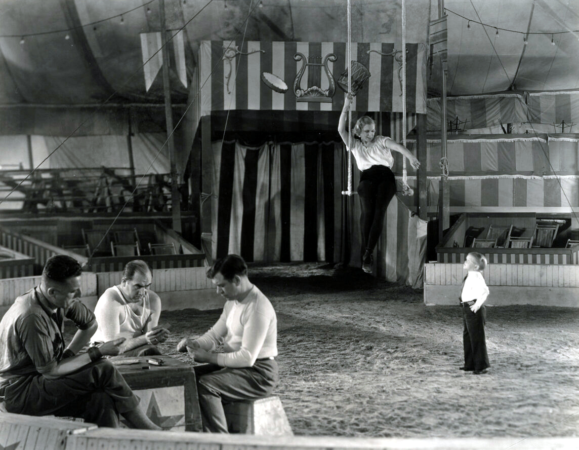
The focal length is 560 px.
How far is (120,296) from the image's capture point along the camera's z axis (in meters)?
3.32

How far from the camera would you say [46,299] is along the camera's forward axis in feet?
8.13

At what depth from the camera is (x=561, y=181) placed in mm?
11062

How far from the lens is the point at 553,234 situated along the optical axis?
9680 mm

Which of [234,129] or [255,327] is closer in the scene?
[255,327]

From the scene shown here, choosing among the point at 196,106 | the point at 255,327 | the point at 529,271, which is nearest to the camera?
the point at 255,327

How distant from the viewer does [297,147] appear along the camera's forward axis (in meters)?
9.55

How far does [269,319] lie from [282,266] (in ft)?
25.6

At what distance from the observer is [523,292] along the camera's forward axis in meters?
7.28

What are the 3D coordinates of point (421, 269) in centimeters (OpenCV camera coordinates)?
(192, 64, 819)

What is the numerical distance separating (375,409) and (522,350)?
87.0 inches

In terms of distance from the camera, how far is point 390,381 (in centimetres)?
433

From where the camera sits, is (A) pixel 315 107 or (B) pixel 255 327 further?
(A) pixel 315 107

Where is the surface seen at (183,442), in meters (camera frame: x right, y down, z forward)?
(-0.39, 0.81, 2.09)

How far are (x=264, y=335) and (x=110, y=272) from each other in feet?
15.8

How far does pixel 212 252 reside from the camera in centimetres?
779

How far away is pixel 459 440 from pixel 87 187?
10.4m

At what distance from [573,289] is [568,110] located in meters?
6.76

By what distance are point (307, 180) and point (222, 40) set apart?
3102 millimetres

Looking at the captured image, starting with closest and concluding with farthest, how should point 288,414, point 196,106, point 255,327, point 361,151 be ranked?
point 255,327 < point 288,414 < point 361,151 < point 196,106

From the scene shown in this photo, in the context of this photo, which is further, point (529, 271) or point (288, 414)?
point (529, 271)

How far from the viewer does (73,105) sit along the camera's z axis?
11.9 meters

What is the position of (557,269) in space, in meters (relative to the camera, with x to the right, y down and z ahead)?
(3.44, 0.57, 7.22)
